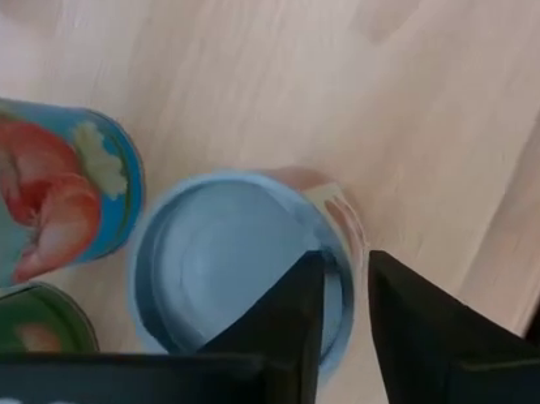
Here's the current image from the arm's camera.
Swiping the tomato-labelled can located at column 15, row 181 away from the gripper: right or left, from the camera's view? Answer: left
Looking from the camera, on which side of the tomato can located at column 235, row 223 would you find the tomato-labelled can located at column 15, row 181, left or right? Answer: left
